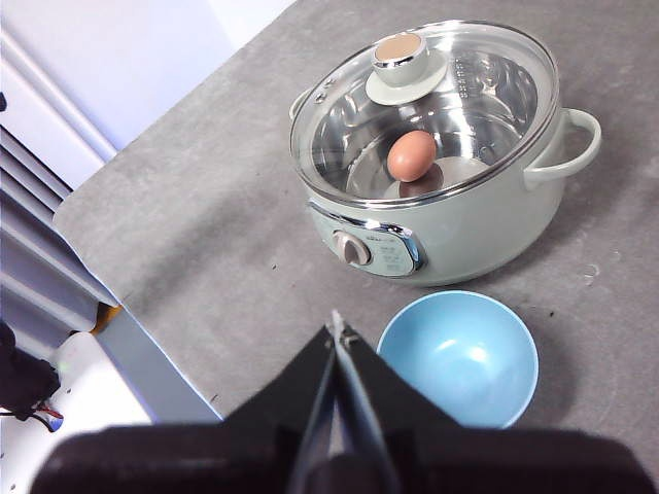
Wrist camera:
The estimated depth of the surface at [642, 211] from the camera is 0.427 m.
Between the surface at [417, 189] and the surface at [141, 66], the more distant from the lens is the surface at [141, 66].
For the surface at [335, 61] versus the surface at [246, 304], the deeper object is the surface at [335, 61].
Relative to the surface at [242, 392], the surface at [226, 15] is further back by 0.988 m.
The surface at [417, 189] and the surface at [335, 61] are 0.407 m apart.
